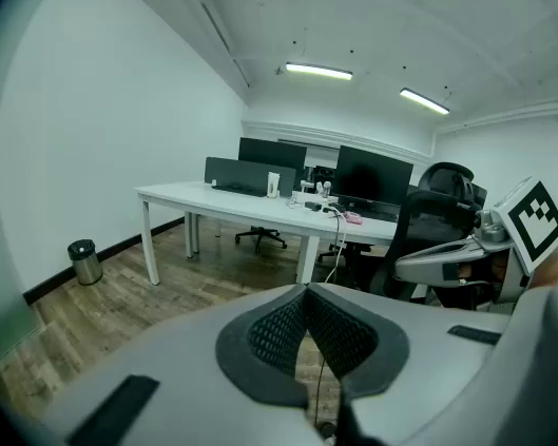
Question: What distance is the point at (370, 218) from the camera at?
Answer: ~100.3 centimetres

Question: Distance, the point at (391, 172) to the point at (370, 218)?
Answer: ~41.0 centimetres

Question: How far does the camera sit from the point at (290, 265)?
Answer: ~178.5 centimetres

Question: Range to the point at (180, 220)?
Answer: ~234.7 centimetres

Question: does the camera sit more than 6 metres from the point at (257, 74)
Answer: no

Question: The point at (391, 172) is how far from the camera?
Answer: ~98.2 centimetres

